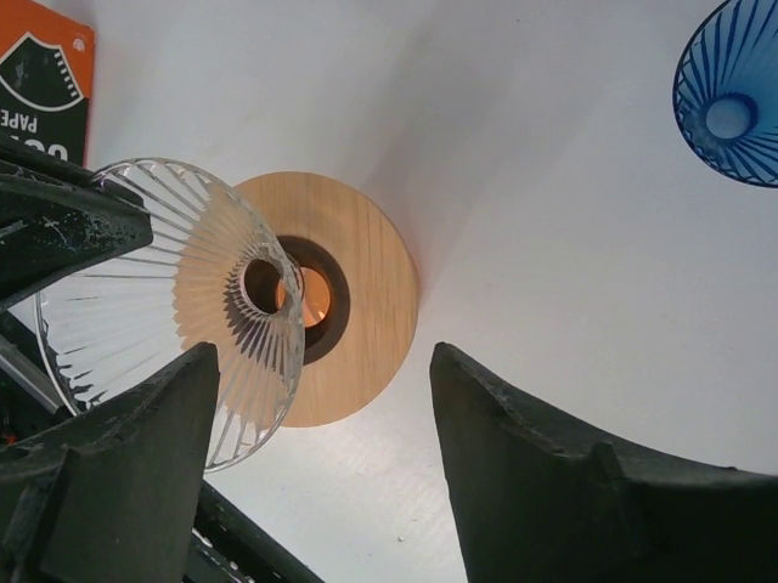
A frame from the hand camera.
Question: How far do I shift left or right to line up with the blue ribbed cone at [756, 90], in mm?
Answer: right: 226

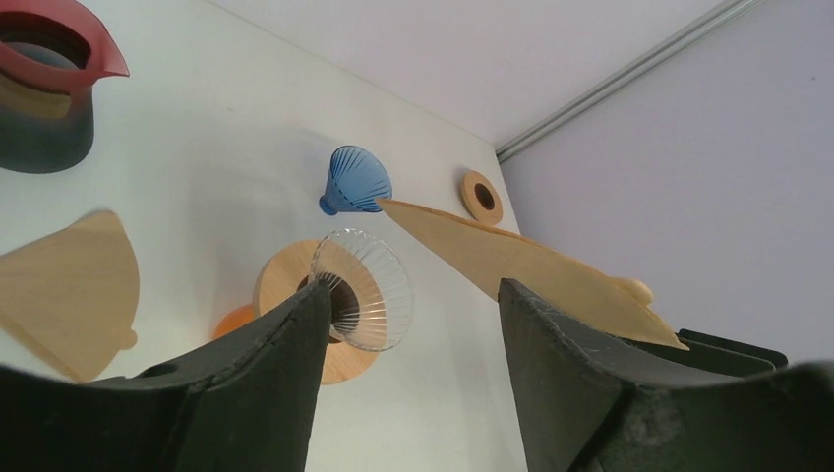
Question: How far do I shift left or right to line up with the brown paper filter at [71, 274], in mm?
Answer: left: 289

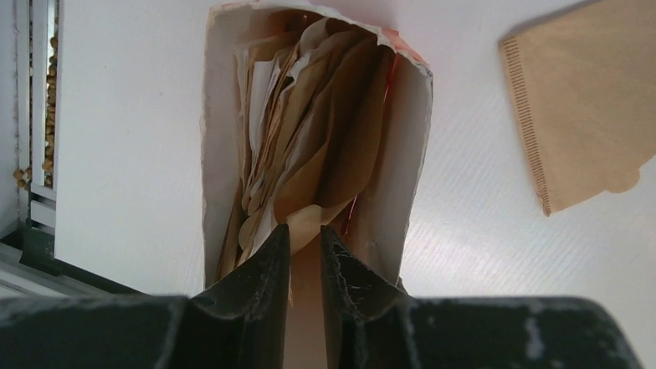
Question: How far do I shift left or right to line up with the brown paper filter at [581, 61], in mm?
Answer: right: 146

